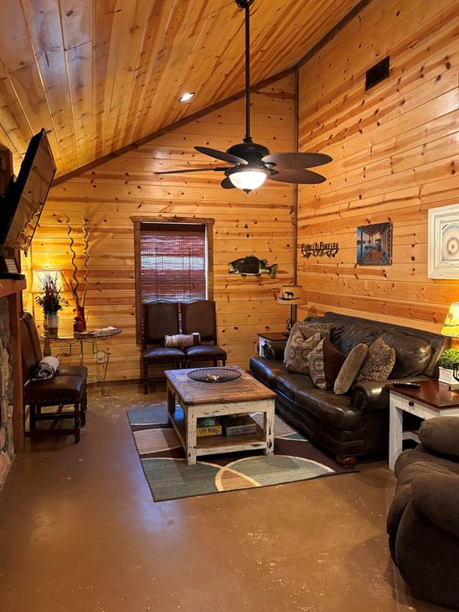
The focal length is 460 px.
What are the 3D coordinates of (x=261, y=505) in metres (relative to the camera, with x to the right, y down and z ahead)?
(0.20, 1.24, 2.90)

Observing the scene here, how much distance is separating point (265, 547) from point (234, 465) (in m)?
1.00

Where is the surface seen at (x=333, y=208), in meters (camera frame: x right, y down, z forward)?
(1.20, -1.12, 5.30)

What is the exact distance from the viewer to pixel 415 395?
10.1 ft

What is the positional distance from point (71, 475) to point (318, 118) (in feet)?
15.4

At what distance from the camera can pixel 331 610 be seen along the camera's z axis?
201cm

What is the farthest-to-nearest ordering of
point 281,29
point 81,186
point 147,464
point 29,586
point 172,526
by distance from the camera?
1. point 81,186
2. point 281,29
3. point 147,464
4. point 172,526
5. point 29,586

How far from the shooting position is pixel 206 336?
19.5ft

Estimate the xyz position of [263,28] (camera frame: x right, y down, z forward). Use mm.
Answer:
(286, -2340, 3881)

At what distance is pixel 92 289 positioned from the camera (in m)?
5.72

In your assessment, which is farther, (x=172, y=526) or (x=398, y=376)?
(x=398, y=376)

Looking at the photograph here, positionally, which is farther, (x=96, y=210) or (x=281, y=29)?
(x=96, y=210)

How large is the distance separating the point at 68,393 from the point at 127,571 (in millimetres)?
1820

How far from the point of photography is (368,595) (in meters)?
2.10

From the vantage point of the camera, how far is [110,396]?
5.34 metres

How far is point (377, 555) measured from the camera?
239 cm

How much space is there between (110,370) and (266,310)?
2202mm

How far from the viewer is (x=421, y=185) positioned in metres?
3.90

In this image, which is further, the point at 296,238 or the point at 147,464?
the point at 296,238

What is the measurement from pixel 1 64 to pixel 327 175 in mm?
4071

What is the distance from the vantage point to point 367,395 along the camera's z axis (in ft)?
10.9

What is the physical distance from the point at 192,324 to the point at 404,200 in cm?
294

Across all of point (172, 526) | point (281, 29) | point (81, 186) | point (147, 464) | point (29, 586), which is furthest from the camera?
point (81, 186)
